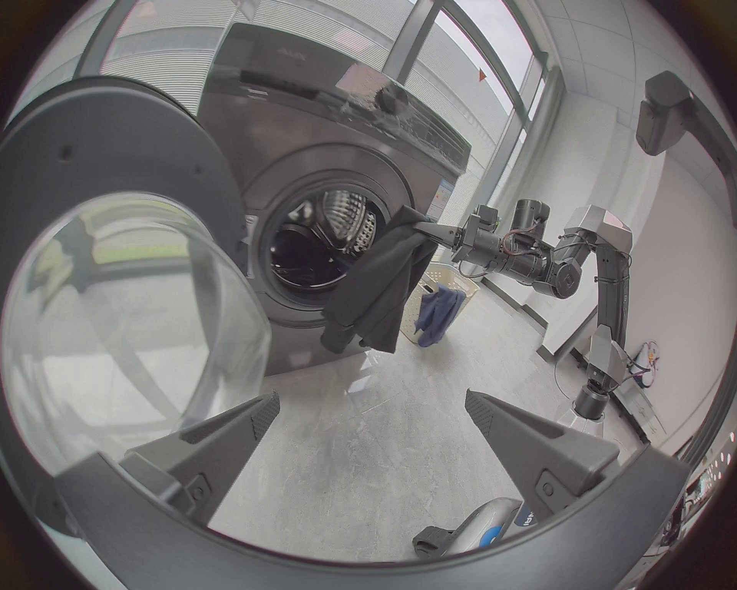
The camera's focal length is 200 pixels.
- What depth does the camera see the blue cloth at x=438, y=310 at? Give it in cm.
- 82.1 centimeters
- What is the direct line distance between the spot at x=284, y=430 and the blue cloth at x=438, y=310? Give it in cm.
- 71.9 centimeters
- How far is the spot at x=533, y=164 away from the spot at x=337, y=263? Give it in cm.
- 241.7 centimeters
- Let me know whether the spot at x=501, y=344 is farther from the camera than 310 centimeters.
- no
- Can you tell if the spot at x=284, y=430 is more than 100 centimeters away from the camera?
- no
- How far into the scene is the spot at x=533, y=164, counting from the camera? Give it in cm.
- 151.8 centimeters
